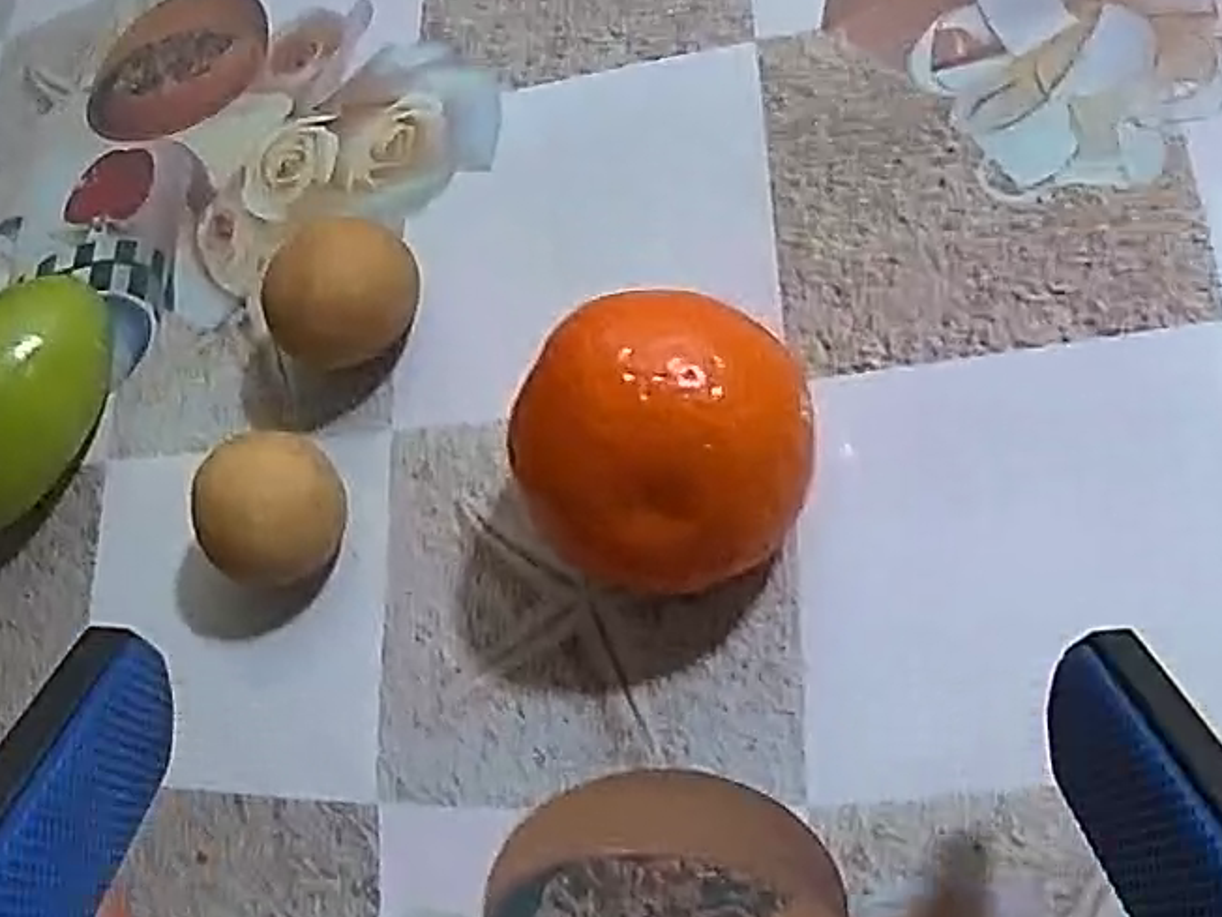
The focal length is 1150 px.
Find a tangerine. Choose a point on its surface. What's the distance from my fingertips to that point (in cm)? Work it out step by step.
Where the fingertips would meet: at (610, 641), depth ≈ 12.9 cm
Tangerine: at (664, 419), depth ≈ 13.6 cm
Ahead = object depth − fingertip depth = 13.6 − 12.9 = 0.7 cm
Right of the fingertips ≈ 0.6 cm
Down from the fingertips ≈ -2.5 cm
Total distance = √(ahead² + right² + down²) = √(0.7² + 0.6² + (-2.5)²) = 2.7 cm
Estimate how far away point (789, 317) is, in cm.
17.2
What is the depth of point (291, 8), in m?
0.237
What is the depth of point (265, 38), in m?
0.237
